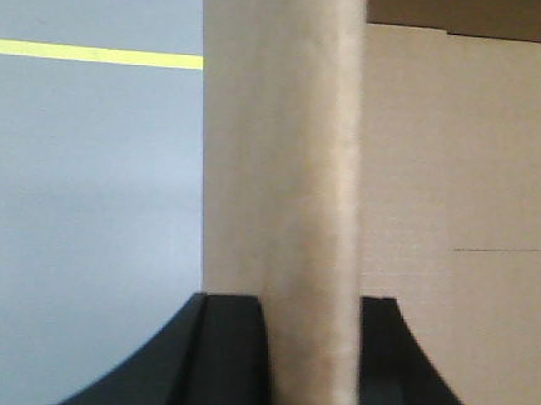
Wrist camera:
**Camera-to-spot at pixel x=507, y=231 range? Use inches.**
Roughly 13.7 inches

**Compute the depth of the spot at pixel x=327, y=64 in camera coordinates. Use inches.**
Roughly 3.3 inches

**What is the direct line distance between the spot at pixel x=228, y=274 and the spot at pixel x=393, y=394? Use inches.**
Roughly 2.7 inches

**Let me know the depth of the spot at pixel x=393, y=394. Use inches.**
Roughly 3.2 inches

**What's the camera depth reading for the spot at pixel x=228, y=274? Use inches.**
Roughly 5.6 inches

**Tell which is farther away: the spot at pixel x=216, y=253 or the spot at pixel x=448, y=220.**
The spot at pixel x=448, y=220

